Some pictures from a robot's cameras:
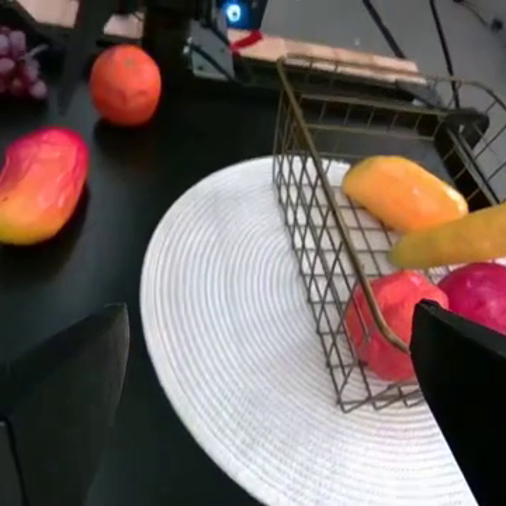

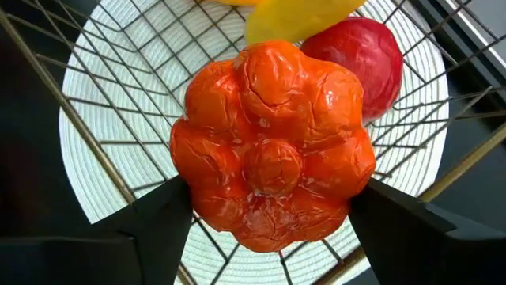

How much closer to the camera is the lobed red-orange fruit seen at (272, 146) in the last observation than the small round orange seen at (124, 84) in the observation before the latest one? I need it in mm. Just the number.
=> 351
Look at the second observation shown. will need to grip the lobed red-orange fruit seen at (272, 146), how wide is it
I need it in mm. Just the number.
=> 63
